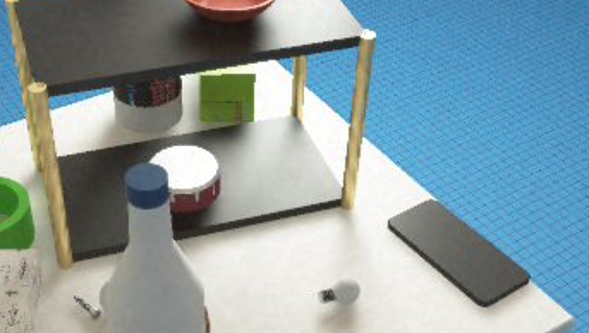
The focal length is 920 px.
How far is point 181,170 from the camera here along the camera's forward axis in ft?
3.392

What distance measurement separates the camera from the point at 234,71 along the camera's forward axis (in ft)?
3.776

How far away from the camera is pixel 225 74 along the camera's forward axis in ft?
3.756

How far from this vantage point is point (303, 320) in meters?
0.934

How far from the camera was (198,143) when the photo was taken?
1.132m

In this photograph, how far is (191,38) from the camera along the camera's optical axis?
91.0cm

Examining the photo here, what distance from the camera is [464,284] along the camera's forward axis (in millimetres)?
974

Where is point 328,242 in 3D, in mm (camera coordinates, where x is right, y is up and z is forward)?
(38, -85, 1024)

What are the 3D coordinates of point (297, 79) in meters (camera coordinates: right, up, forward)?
(0.004, 0.107, 1.148)

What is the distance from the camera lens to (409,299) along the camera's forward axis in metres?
0.964

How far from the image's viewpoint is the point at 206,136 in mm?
1143

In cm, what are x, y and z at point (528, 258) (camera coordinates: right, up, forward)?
(53.6, -21.2, 213.5)

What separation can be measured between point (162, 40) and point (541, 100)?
6.299ft
